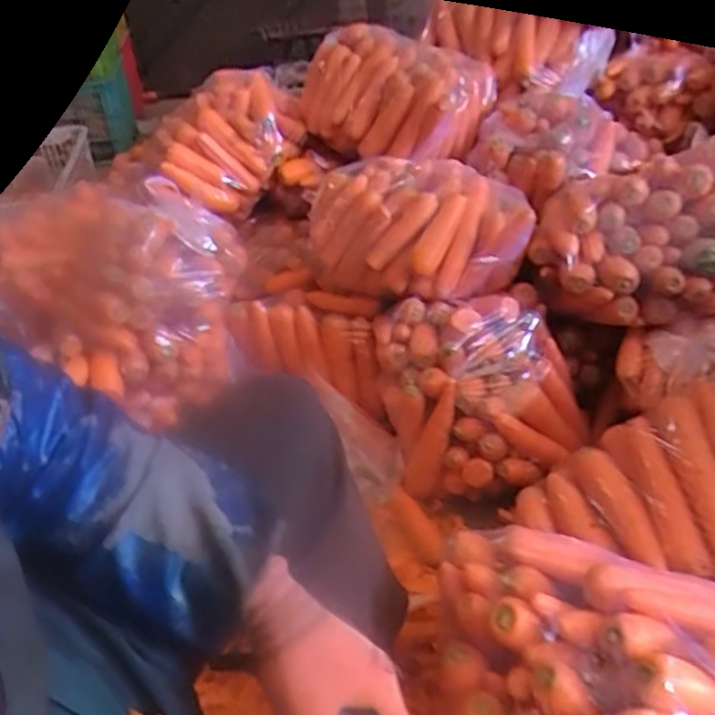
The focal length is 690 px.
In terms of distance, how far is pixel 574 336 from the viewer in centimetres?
127.1

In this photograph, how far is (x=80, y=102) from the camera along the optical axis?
6.662ft

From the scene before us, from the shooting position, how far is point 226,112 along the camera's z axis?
1.24 m

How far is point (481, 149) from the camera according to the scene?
4.196ft

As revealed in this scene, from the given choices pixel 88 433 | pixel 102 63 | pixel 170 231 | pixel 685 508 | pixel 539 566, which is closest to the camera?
pixel 88 433

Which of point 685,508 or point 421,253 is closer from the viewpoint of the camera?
point 685,508

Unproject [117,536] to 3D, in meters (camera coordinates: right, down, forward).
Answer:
(-0.151, 0.113, 0.431)

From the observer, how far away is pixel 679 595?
0.64 meters

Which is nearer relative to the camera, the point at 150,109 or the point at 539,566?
the point at 539,566

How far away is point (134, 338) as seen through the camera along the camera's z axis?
1135mm

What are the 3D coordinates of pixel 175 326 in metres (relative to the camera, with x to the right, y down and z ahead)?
(-0.302, -0.052, 1.136)

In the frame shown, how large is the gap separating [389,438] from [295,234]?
0.41 meters

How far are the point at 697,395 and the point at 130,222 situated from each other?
88.5 cm

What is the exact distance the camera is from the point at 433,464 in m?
1.12

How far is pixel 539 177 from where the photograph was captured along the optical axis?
1264 mm

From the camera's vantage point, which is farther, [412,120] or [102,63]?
[102,63]

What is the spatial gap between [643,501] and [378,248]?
1.835 ft

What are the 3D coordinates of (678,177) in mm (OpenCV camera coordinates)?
(533, -299, 1139)

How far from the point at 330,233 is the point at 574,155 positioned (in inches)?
20.80

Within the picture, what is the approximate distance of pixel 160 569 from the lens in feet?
1.42

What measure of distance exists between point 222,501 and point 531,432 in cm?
71.7

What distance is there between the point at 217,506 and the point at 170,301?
0.71 metres

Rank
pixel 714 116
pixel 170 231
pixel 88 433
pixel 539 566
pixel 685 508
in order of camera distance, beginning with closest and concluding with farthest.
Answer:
1. pixel 88 433
2. pixel 539 566
3. pixel 685 508
4. pixel 170 231
5. pixel 714 116
